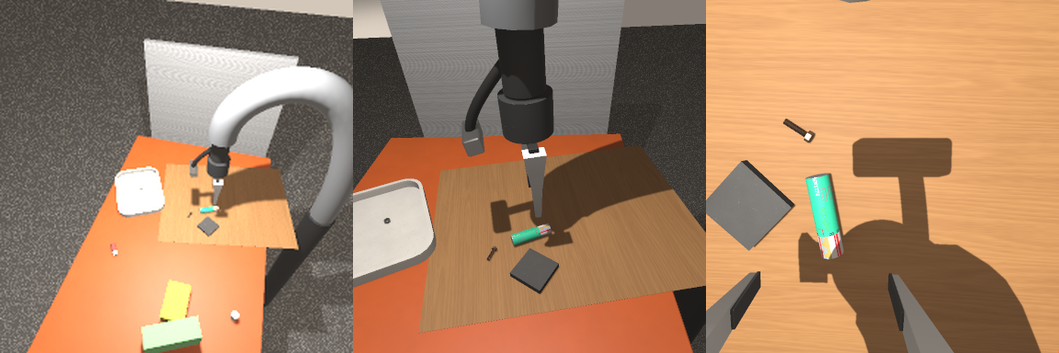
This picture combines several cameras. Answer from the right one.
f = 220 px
Q1. What's the along-axis gap between the gripper tips and the battery at (824, 215)? Reply in plain English.
A1. Estimated 2.3 inches.

Q2. Before approaching the battery at (824, 215), how far must I move horizontally and vertically to be lined up? Reply in plain English.
A2. Translate 0.2 inches to the left and 0.6 inches up.

